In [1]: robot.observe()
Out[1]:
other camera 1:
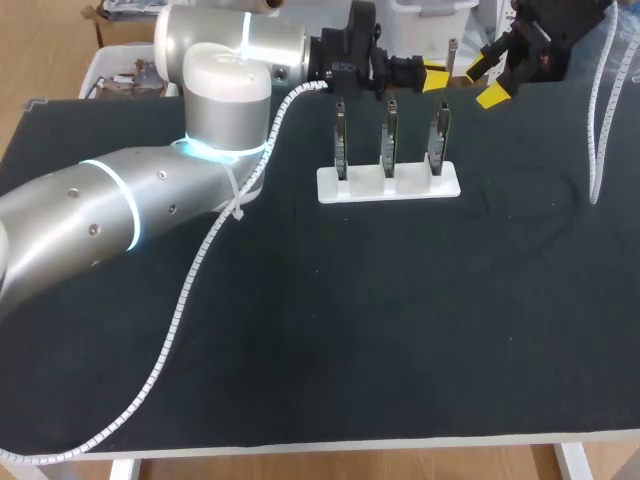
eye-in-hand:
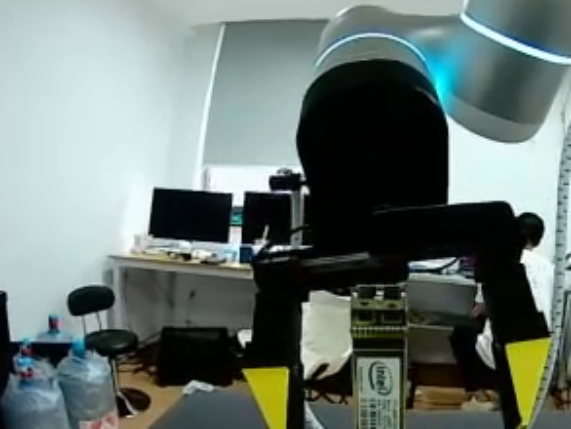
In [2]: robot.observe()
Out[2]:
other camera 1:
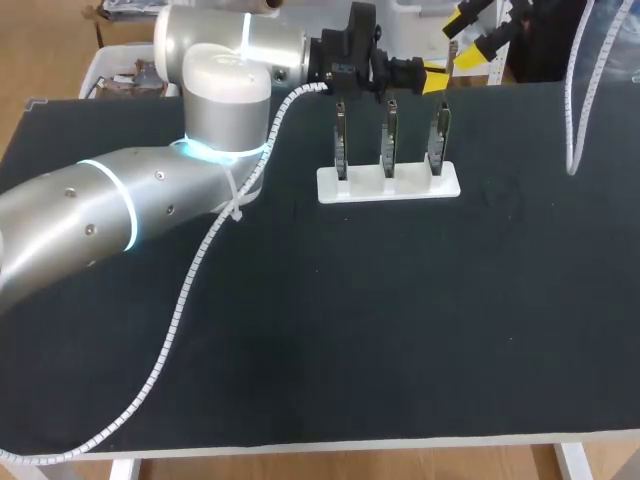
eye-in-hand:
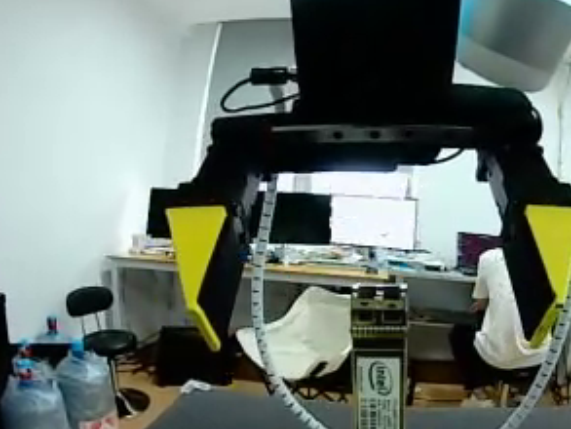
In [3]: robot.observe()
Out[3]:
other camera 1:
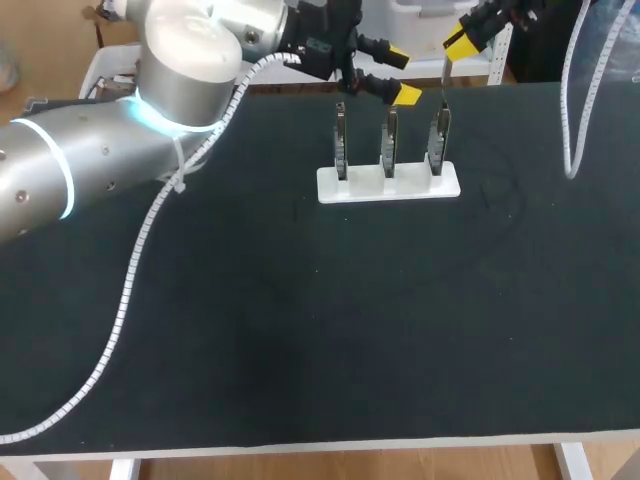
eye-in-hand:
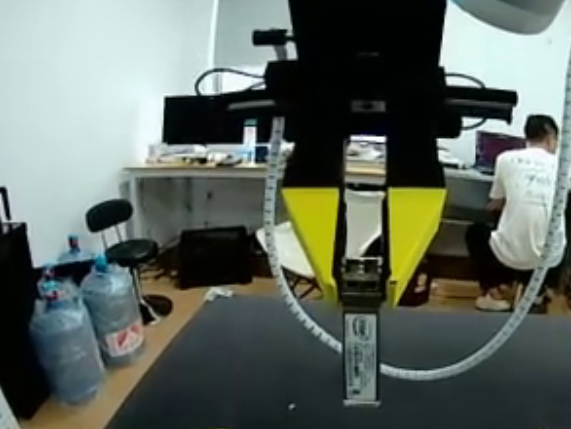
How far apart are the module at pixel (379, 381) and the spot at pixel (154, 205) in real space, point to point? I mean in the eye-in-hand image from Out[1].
298 centimetres

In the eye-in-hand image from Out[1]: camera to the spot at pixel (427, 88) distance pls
16 centimetres

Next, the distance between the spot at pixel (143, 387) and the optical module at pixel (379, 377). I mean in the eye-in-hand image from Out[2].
257 centimetres

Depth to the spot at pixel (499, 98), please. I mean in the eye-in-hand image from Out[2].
15 centimetres

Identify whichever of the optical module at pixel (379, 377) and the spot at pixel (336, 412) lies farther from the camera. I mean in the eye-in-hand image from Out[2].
the spot at pixel (336, 412)

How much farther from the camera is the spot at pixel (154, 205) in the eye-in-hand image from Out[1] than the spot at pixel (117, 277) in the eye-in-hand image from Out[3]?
122 centimetres

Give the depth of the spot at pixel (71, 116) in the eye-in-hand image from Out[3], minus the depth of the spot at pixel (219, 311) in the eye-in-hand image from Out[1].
-84 centimetres

